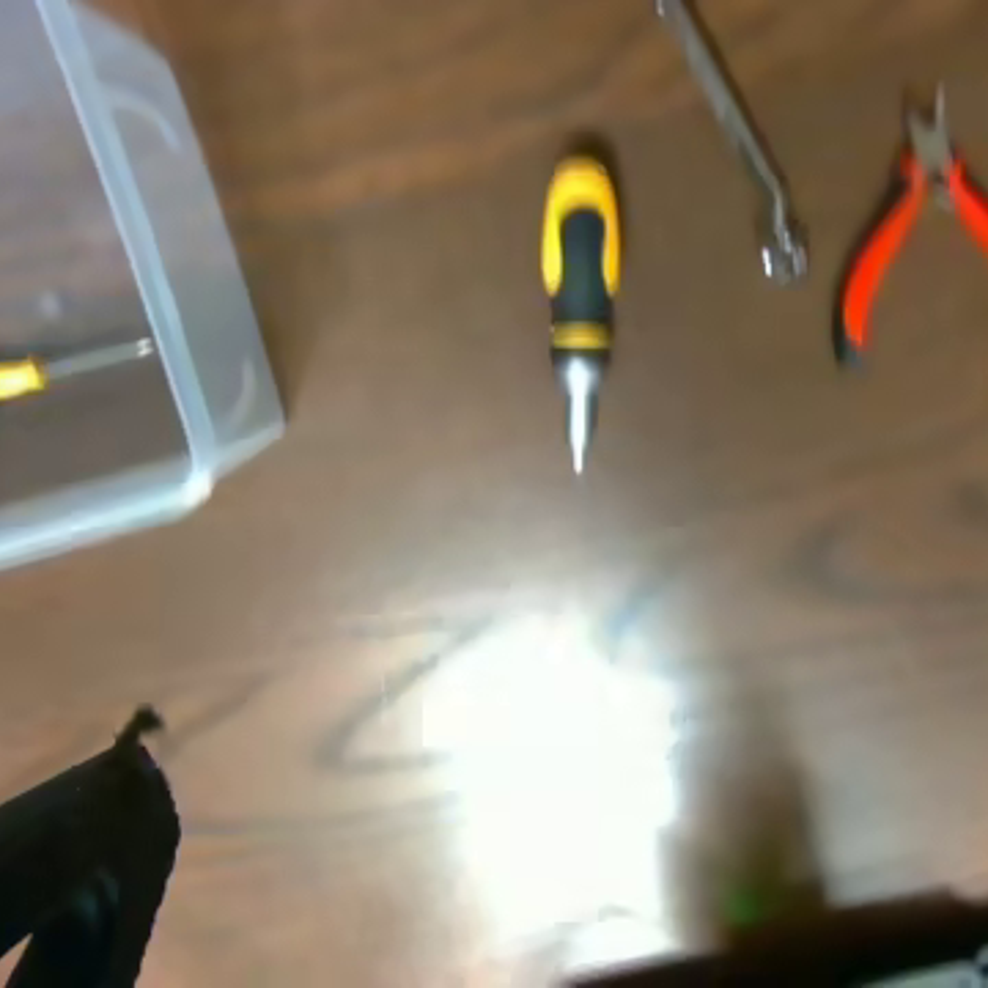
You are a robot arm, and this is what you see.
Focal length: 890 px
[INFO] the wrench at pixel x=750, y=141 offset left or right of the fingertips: Right by 2.4 inches
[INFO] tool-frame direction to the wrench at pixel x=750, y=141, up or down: Up
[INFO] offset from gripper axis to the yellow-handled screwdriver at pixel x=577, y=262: Left by 0.3 inches; up by 0.4 inches
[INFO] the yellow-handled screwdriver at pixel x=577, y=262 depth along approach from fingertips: 10.7 inches
